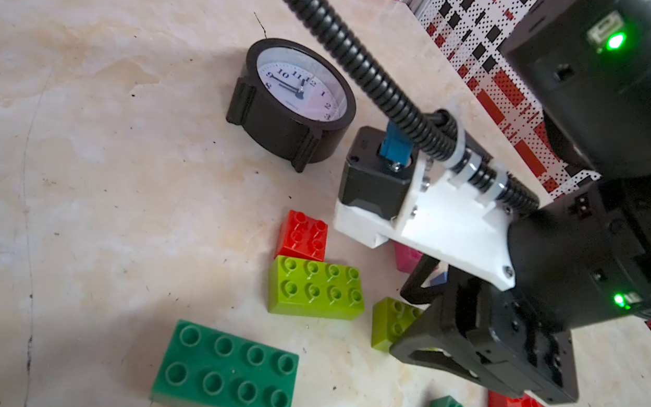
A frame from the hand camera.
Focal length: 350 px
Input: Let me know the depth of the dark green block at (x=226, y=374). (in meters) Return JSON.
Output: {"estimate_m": 0.162}
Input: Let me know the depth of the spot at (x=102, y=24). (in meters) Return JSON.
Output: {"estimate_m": 0.301}
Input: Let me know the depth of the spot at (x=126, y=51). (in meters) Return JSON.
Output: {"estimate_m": 0.298}
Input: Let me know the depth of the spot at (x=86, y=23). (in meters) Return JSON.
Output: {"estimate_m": 0.294}
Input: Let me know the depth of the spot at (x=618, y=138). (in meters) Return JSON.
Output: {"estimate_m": 0.110}
